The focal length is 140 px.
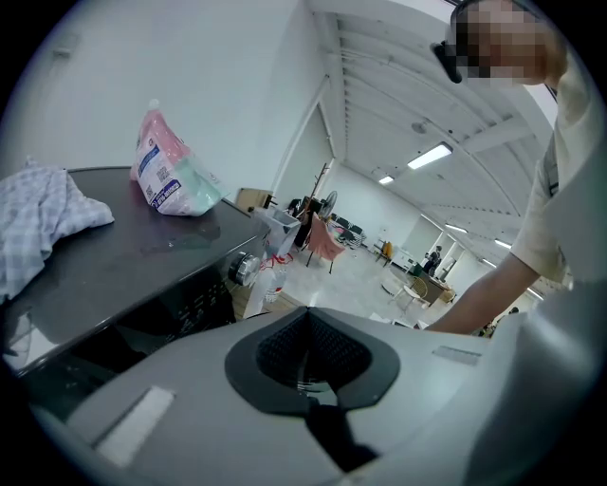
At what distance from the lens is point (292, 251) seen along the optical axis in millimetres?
2704

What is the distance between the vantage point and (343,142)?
361.9 cm

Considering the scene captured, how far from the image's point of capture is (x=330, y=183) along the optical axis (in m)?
5.276

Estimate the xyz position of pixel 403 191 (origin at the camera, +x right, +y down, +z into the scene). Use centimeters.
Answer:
(364.9, -179.4, 464.9)

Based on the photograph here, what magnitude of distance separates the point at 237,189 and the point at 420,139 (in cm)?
281.2

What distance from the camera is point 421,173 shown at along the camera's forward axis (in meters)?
2.699

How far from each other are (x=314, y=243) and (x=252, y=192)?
4.615 feet

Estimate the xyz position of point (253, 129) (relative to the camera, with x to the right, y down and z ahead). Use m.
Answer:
(-0.415, -0.858, 0.924)

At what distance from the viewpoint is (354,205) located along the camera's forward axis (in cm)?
525.4

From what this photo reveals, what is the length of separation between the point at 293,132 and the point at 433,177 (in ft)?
10.594

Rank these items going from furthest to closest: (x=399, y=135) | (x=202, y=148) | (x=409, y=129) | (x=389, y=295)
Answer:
(x=389, y=295)
(x=399, y=135)
(x=409, y=129)
(x=202, y=148)

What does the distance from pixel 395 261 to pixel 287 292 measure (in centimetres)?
491.7

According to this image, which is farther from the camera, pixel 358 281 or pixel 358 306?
pixel 358 281

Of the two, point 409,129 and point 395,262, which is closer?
point 409,129

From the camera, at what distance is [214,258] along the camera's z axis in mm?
169

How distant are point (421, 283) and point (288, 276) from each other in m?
3.586

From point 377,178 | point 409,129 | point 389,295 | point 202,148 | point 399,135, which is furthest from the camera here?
point 377,178

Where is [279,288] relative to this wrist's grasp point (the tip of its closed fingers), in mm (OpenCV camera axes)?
(-262, 406, 1168)

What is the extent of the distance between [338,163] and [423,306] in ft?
18.091

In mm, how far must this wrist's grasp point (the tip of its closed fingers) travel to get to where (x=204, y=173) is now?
268

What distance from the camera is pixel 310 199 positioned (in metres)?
2.378

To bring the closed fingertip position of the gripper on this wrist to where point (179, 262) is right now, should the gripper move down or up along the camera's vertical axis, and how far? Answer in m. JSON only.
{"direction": "up", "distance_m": 0.026}

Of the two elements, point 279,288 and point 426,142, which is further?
point 426,142

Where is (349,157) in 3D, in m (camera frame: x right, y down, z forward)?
(1.551, -2.966, 4.665)

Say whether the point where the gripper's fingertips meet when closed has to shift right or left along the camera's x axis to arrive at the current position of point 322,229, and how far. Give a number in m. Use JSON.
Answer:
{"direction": "right", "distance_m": 0.258}

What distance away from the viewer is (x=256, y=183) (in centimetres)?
137.7

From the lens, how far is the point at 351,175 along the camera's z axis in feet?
16.589
